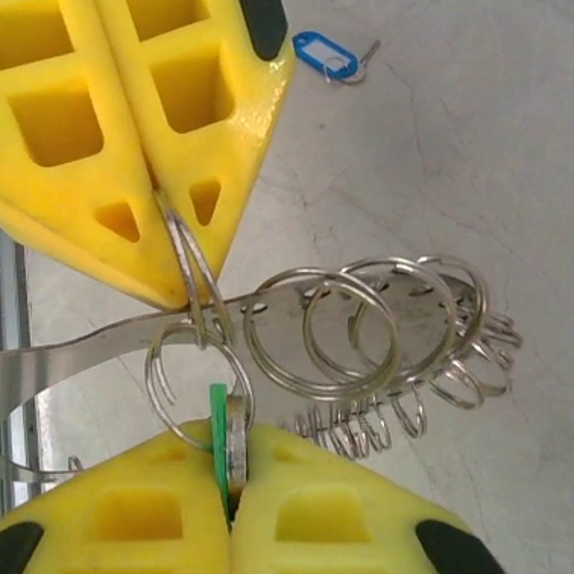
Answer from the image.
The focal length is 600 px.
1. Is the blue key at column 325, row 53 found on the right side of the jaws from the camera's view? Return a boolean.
True
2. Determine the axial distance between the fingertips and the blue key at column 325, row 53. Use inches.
12.3 in.
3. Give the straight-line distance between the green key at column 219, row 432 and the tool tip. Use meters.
0.014 m.
